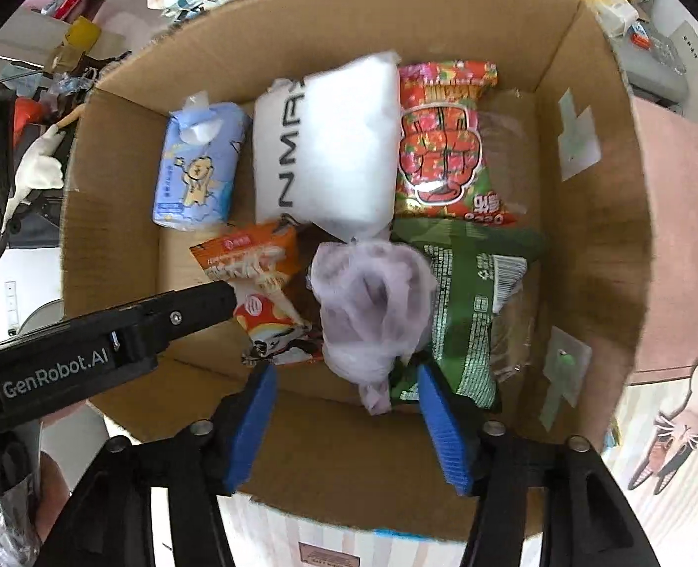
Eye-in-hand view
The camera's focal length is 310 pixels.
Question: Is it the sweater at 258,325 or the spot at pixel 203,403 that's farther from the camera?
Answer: This photo doesn't show any sweater.

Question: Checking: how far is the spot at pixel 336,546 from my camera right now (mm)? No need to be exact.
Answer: 243 mm

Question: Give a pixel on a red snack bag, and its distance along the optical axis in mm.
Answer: 442,146, 149 mm

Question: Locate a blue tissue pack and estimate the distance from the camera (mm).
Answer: 197,170, 198 mm

